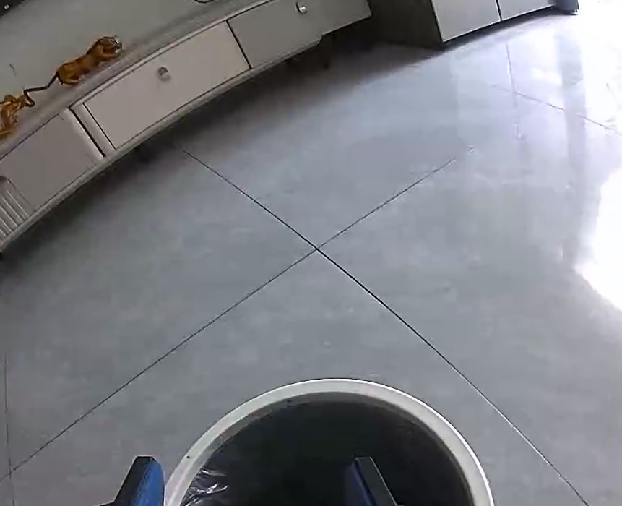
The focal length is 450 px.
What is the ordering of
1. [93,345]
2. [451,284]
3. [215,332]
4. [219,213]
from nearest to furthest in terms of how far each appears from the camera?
[451,284]
[215,332]
[93,345]
[219,213]

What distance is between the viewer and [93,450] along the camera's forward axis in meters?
0.67

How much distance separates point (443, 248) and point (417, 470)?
52.9 centimetres

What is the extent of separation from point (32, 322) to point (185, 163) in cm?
69.0

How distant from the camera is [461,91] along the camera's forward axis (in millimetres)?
1233

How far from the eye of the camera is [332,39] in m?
1.81

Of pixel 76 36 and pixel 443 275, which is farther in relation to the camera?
pixel 76 36

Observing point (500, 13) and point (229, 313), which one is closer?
point (229, 313)

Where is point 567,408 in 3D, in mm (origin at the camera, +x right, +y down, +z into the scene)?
(352, 183, 500)

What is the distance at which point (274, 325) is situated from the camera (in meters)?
0.76

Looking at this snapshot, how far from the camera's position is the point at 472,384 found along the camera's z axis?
573 millimetres

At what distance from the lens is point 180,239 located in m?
1.07

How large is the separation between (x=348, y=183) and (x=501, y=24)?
1.31 m

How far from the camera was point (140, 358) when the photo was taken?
0.80 m

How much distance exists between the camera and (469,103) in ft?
3.83

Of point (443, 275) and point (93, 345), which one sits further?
point (93, 345)

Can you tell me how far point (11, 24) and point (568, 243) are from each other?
1.78 m

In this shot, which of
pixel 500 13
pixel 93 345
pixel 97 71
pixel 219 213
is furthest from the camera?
pixel 500 13

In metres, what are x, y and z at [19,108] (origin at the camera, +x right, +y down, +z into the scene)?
(-0.990, -0.581, 1.291)

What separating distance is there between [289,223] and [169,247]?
0.32 meters

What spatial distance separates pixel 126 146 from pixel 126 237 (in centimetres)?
40.9

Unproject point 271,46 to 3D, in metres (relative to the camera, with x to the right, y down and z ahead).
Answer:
(-0.119, -0.770, 1.516)

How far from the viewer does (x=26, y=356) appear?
0.94 metres
